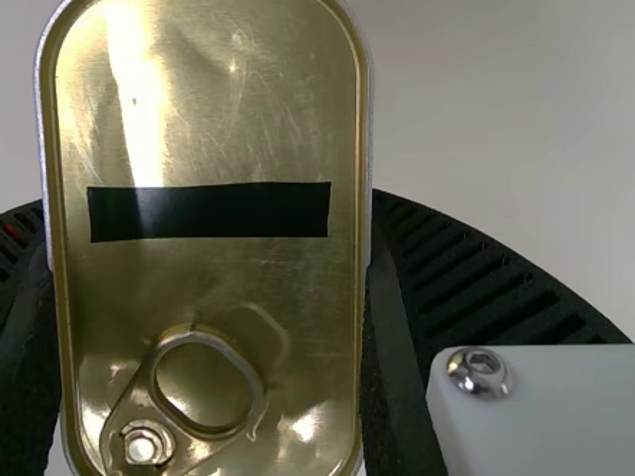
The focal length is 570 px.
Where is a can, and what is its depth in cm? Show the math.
Location: (203, 95)
Edges: (48, 243), (367, 239)
Apparent size = √((367 - 48)² + (243 - 239)²) = 319 px
Actual size ≈ 5.2 cm
Distance from the camera = focal length · actual size / apparent size = 570 · 5.2 / 319 = 9.3 cm
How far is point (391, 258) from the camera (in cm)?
9.3
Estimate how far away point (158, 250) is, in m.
0.093
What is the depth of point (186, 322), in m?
0.094
